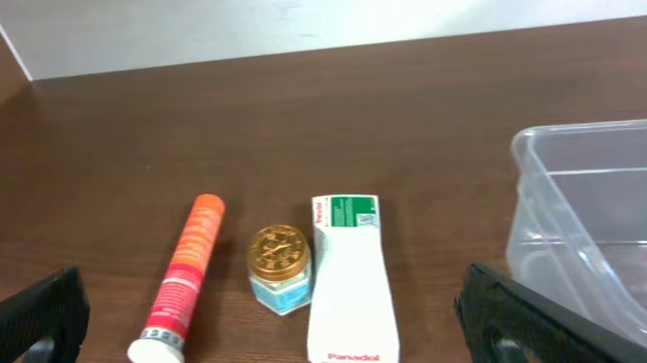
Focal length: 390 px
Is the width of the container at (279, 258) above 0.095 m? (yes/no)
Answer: No
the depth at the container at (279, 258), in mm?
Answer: 243
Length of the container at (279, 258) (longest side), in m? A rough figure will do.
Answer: 0.06
